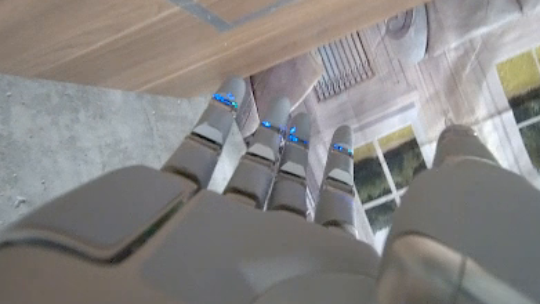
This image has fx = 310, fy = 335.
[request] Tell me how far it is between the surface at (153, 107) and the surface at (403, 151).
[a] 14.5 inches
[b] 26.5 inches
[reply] [b]
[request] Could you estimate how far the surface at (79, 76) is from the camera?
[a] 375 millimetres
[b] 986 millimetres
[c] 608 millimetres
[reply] [c]
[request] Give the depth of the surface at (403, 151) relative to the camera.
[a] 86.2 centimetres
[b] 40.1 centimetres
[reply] [a]
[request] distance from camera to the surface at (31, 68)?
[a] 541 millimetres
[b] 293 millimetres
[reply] [a]
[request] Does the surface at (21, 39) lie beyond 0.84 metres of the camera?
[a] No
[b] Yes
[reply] [a]
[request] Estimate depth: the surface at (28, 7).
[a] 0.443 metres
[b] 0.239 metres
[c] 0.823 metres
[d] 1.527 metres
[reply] [a]
